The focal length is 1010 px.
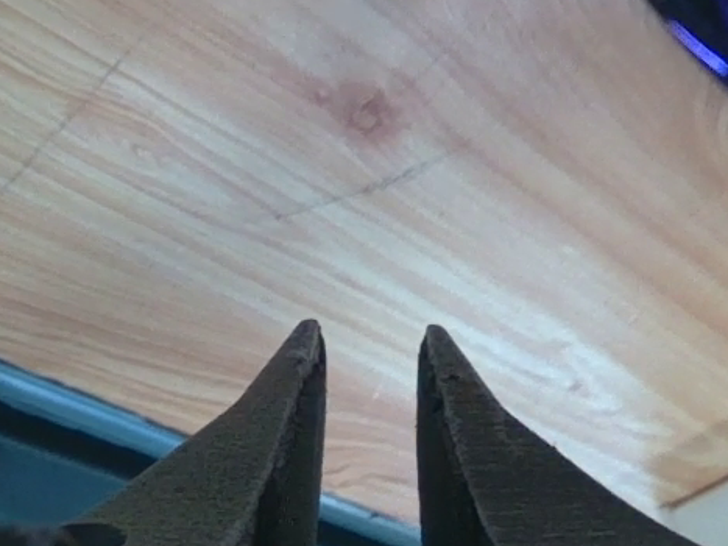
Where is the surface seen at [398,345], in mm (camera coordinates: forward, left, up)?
(239, -8, -17)

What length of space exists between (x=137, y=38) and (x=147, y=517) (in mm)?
114

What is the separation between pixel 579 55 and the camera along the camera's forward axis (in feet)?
0.573

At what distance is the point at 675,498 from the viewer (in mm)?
291

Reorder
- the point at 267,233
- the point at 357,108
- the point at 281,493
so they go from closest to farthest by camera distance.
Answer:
1. the point at 281,493
2. the point at 357,108
3. the point at 267,233

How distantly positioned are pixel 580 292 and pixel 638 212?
27mm

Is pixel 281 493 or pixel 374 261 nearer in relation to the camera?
pixel 281 493

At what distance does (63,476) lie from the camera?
0.284 meters

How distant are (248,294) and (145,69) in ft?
0.208

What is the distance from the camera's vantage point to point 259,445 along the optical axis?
0.096 meters

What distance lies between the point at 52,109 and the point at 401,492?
0.511ft

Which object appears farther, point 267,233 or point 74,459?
point 74,459

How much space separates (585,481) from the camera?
91 millimetres

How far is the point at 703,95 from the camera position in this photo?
0.593 ft

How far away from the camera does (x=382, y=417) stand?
0.861 feet

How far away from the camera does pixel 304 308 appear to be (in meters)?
0.229

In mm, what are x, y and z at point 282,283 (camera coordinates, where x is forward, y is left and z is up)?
(223, 18, -2)

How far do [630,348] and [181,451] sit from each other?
0.538 ft

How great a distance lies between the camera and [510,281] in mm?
221

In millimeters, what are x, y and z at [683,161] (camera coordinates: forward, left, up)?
(193, -61, 22)

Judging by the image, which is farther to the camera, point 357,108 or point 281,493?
point 357,108

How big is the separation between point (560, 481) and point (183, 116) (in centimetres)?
12.0

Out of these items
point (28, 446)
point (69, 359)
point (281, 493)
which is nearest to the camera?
point (281, 493)
